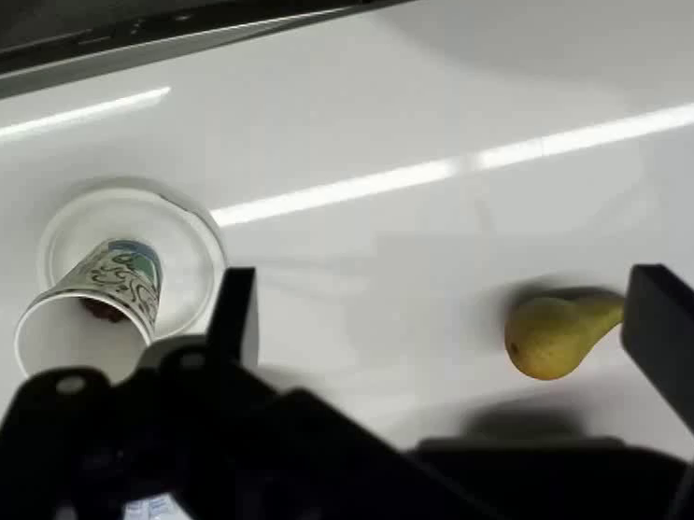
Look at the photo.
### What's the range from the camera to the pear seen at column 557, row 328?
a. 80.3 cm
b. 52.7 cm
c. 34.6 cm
b.

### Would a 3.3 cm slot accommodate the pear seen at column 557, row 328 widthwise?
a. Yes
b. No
b.

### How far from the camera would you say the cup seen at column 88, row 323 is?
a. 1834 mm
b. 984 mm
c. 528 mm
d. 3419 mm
c.

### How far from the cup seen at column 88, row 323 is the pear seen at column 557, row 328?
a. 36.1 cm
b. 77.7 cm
a.

